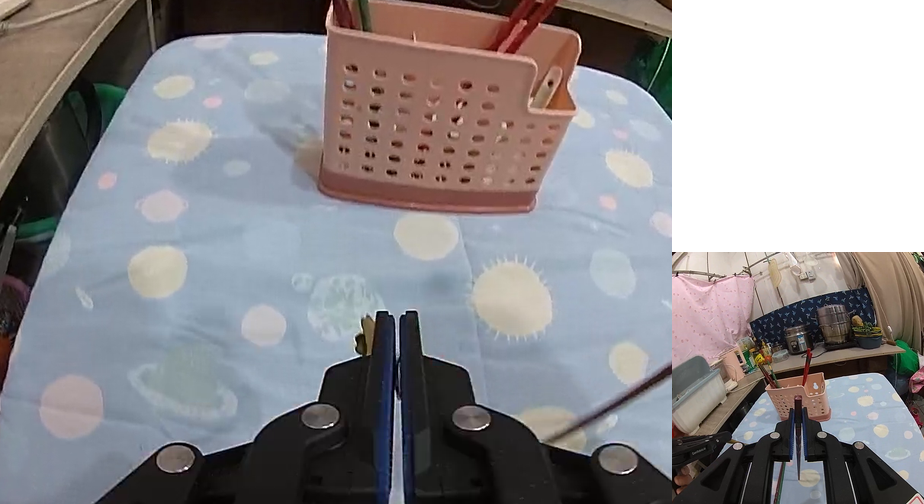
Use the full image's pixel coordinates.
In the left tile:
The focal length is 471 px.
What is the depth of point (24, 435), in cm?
19.9
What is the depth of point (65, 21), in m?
0.40
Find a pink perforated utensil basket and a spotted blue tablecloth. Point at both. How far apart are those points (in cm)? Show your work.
Pink perforated utensil basket: at (446, 119), depth ≈ 32.1 cm
Spotted blue tablecloth: at (214, 257), depth ≈ 31.9 cm
Gap in the image plane ≈ 19.2 cm
Depth gap = 32.1 - 31.9 = 0.2 cm
Distance = sqrt(gap in the image plane^2 + depth gap^2) = sqrt(19.2^2 + 0.2^2) = 19.2 cm
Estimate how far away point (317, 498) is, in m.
0.07
